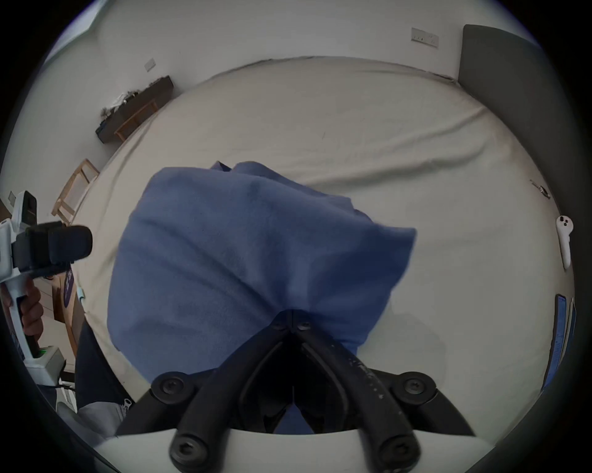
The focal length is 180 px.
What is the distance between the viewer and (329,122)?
225 millimetres

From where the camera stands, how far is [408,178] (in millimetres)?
155

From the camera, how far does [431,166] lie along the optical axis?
15.8 centimetres

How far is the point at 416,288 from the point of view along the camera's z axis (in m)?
0.112

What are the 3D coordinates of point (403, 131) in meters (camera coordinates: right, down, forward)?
(0.158, -0.155, 0.196)

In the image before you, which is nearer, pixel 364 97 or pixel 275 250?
pixel 275 250

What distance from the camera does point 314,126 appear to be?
224mm

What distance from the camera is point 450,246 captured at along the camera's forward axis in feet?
0.386

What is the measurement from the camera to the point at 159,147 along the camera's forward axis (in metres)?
0.324

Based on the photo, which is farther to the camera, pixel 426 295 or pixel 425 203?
pixel 425 203

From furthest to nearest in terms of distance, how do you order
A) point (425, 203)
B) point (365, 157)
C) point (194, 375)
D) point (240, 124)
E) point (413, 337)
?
point (240, 124), point (365, 157), point (425, 203), point (413, 337), point (194, 375)

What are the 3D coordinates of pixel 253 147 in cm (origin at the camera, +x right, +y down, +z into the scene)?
(-5.9, -12.5, 21.9)

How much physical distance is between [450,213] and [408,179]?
0.058 meters

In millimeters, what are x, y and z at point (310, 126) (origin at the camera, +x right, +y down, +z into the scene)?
(21, -163, 225)

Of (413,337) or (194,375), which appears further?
(413,337)

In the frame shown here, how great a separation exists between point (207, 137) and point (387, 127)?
31.4 centimetres

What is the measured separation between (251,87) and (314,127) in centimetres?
40.4

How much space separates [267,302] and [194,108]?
682mm

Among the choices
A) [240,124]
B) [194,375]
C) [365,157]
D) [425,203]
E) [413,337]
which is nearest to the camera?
[194,375]

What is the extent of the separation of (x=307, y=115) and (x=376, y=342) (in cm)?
31.7

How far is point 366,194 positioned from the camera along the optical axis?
15.5 centimetres

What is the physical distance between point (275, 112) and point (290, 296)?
12.39 inches

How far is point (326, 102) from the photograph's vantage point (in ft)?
0.878
